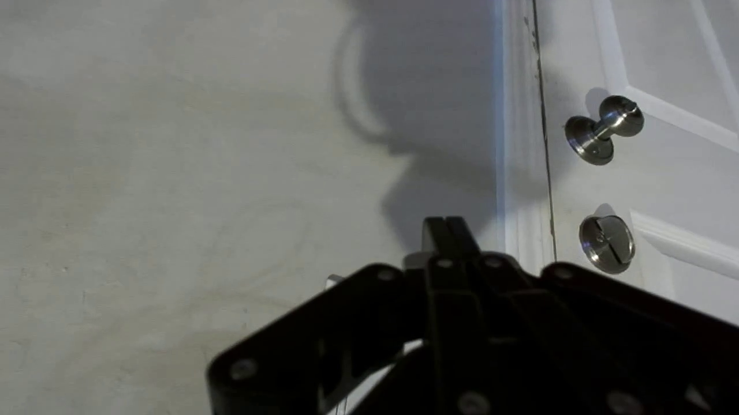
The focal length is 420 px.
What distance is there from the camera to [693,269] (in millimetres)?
504

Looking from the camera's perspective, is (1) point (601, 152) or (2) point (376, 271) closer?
(2) point (376, 271)

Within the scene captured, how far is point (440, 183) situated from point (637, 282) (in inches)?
9.78

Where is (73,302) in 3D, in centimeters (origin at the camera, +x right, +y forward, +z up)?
(-18.1, 25.7, -5.7)

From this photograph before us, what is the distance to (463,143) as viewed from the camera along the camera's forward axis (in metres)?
0.424

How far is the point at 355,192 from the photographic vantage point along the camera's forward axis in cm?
35.6

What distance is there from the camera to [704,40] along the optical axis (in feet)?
2.338

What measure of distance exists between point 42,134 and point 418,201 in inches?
11.13

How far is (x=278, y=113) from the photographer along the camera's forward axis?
14.16 inches

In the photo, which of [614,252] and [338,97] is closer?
[338,97]

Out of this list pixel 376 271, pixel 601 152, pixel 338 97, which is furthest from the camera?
pixel 601 152

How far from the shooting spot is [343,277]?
0.321 metres

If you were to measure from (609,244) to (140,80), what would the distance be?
0.464 metres

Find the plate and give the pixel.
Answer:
(333, 281)

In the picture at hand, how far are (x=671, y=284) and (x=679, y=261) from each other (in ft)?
0.134

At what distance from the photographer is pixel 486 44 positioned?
19.85 inches

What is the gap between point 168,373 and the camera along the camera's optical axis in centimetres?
25.8

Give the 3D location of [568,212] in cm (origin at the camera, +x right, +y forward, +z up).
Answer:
(20.6, 44.3, -0.4)
